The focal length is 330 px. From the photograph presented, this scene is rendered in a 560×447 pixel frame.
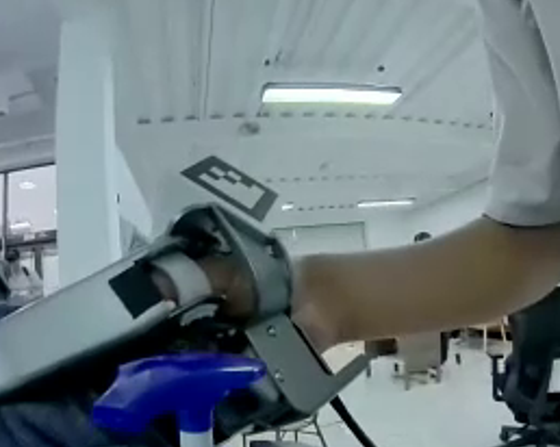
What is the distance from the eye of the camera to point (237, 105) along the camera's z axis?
3171 mm

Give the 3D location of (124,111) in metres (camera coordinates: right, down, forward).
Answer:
(-1.374, -1.086, 2.786)

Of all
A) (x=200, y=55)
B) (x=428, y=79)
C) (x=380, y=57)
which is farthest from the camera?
(x=428, y=79)

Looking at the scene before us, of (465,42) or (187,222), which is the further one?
(465,42)

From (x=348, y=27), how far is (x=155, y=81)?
5.088 ft

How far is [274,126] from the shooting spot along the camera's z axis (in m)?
3.493

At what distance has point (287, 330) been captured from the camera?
0.156m

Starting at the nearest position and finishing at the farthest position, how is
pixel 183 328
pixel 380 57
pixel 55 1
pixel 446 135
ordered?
pixel 183 328, pixel 55 1, pixel 380 57, pixel 446 135

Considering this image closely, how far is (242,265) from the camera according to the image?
153 mm

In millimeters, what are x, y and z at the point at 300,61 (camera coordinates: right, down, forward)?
(204, -1332, 2697)

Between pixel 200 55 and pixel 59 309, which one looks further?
pixel 200 55

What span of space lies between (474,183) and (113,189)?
18.160ft

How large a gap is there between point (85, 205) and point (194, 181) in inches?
52.08

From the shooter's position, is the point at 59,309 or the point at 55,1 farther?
the point at 55,1

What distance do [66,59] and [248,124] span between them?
65.49 inches

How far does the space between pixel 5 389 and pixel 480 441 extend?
324.9 centimetres

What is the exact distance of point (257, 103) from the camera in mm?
3189

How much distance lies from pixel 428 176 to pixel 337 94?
3199 mm

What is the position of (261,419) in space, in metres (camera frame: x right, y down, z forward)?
(-0.005, 0.090, 0.134)

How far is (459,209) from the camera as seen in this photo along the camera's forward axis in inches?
206.02

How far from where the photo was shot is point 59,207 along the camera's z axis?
1.204 metres

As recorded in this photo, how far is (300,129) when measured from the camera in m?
3.569

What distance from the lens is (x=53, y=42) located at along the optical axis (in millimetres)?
2814
